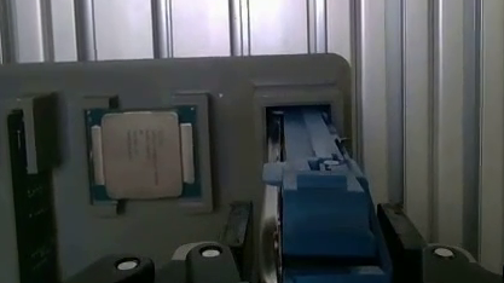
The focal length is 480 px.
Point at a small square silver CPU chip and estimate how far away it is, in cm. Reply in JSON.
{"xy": [139, 140], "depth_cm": 22.3}
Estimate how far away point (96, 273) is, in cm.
9.8
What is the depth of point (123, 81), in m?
0.233
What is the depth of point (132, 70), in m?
0.234
